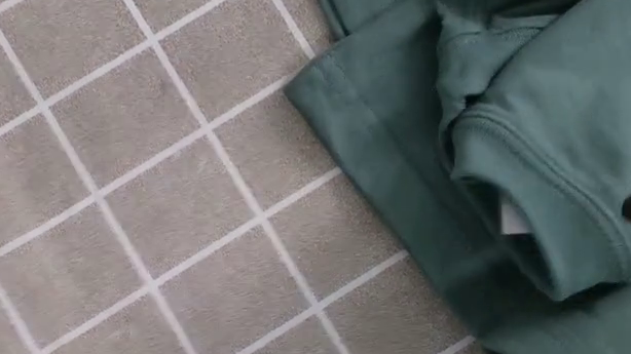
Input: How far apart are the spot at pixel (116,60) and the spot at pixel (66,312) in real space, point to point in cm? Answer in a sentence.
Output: The distance is about 9.4cm.
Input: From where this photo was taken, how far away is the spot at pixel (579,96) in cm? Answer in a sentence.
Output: It's 31.5cm away.
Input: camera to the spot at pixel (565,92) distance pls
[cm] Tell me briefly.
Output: About 31.4cm from the camera.
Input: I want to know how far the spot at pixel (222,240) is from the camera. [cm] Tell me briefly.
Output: Estimated at 33.6cm.
